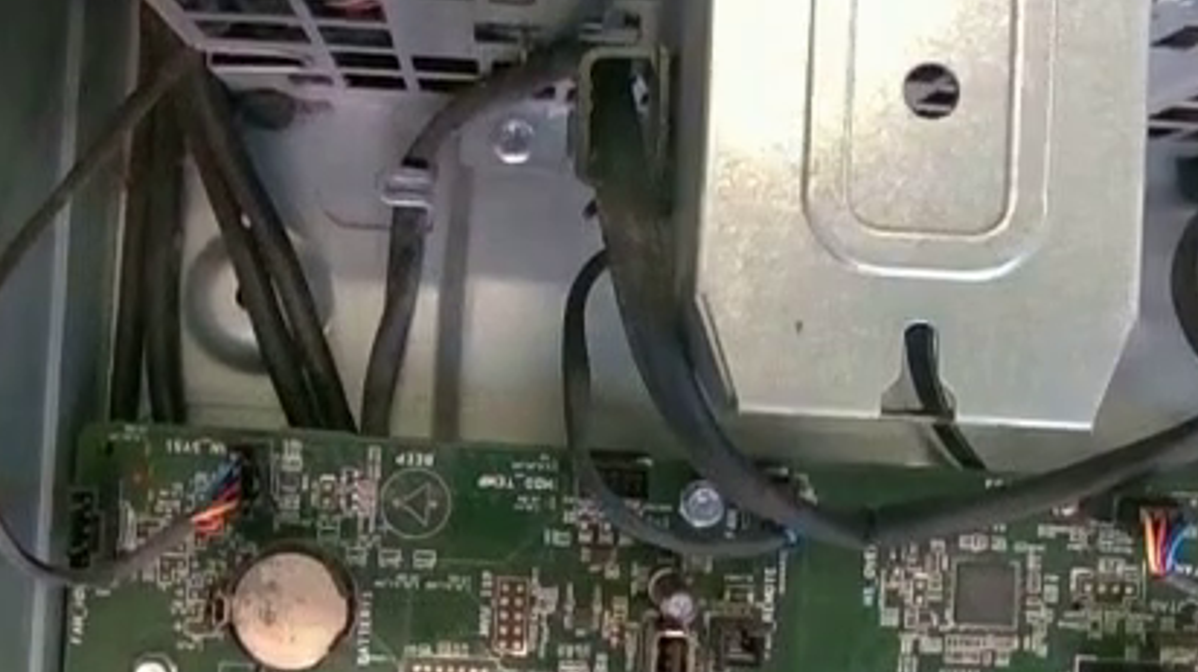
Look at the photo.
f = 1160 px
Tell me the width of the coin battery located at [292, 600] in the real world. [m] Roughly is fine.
roughly 0.02 metres
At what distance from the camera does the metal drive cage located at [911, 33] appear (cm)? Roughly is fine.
roughly 12 centimetres
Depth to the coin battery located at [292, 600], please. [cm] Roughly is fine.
roughly 20 centimetres
